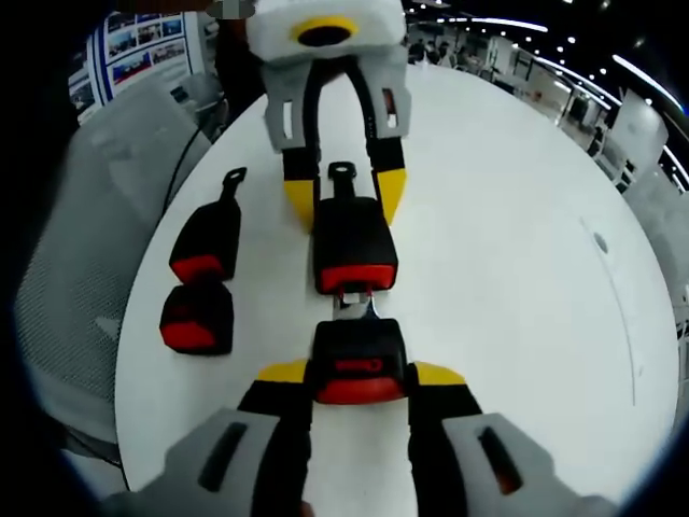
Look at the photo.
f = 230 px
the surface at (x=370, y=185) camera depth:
215 millimetres
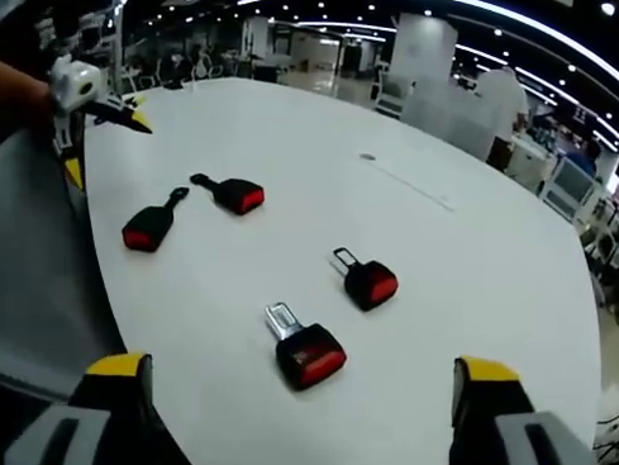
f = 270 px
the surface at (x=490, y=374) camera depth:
76 millimetres
